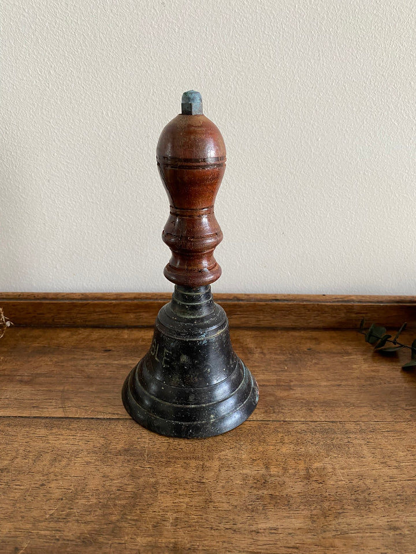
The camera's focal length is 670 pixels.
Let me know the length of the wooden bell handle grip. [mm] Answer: Approx. 125 millimetres
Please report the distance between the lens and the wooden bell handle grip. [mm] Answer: Approx. 428 millimetres
